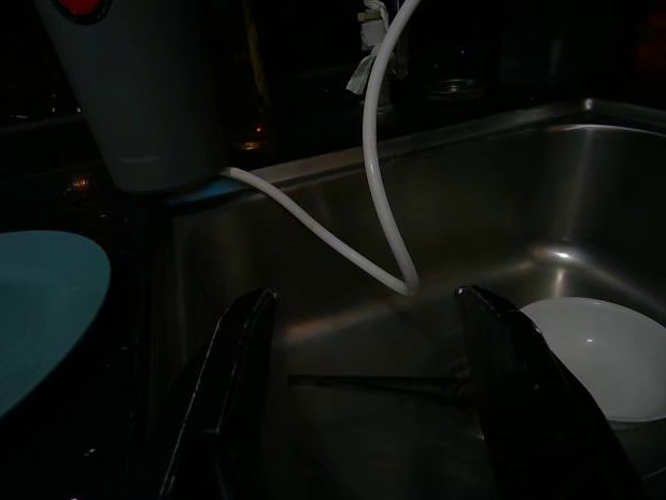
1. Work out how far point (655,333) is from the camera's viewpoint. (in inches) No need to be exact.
17
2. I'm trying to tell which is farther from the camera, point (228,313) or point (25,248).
point (25,248)
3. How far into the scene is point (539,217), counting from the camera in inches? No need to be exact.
22
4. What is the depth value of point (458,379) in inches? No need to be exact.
18
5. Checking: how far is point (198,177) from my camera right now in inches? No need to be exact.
15
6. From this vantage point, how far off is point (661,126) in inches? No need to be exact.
18
